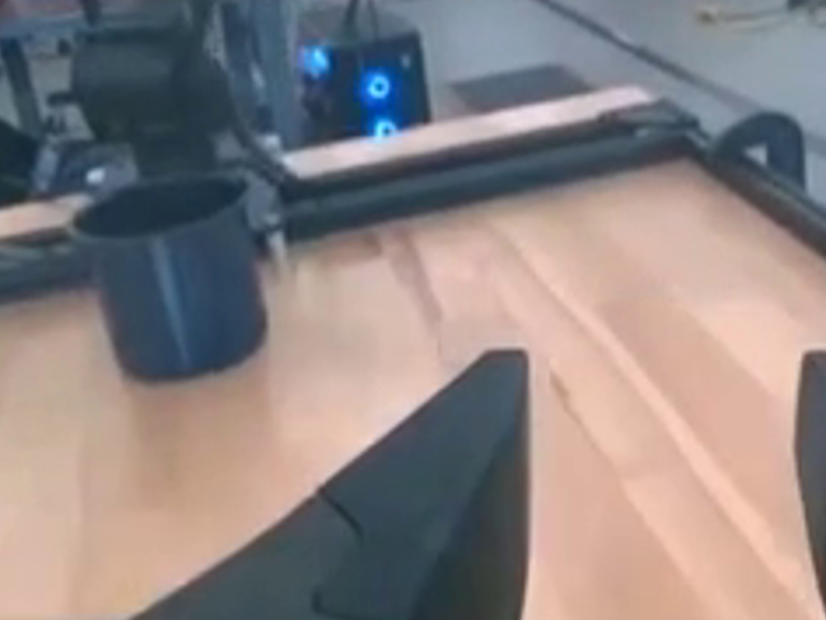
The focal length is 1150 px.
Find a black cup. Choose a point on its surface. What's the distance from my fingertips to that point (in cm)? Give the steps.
Where the fingertips would meet: pixel (667, 432), depth ≈ 10.9 cm
Black cup: pixel (194, 306), depth ≈ 61.6 cm
Ahead = object depth - fingertip depth = 61.6 - 10.9 = 50.7 cm
Right of the fingertips ≈ -20.6 cm
Down from the fingertips ≈ 1.9 cm
Straight-line distance = sqrt(ahead^2 + right^2 + down^2) = sqrt(50.7^2 + (-20.6)^2 + 1.9^2) = 54.8 cm
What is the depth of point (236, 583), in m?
0.063
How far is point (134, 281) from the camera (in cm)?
60.5
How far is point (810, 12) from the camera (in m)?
4.428
